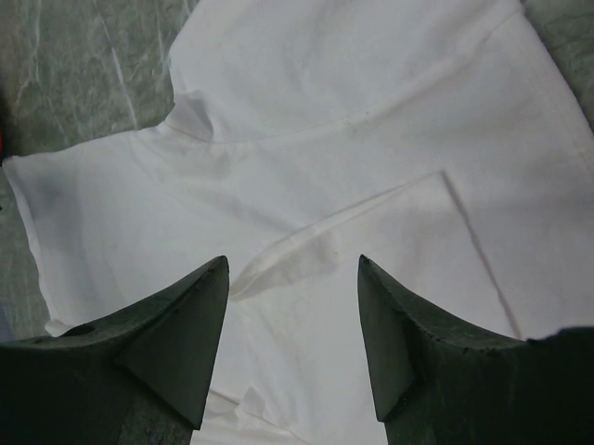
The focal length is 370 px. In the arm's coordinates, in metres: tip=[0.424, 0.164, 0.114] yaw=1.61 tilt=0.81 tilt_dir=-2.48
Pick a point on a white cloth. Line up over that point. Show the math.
White cloth: at (316, 106)
Spot straight below the gripper: (379, 217)
Offset right in the image ≈ -0.044 m
Offset up in the image ≈ 0.068 m
Image right, in the arm's axes = (cos(yaw), sin(yaw)) = (cos(1.61), sin(1.61)) = (-0.039, 0.999)
Image up, in the arm's axes = (-sin(yaw), cos(yaw)) = (-0.999, -0.039)
Move = offset right · image right + offset up · image up = -0.044 · (-0.039, 0.999) + 0.068 · (-0.999, -0.039) = (-0.066, -0.047) m
New position = tip + move = (0.424, 0.164) + (-0.066, -0.047) = (0.358, 0.117) m
Length of the move = √((-0.066)² + (-0.047)²) = 0.081 m
Lined up to begin with (within 0.02 m)? 0.081 ≥ 0.02, so no
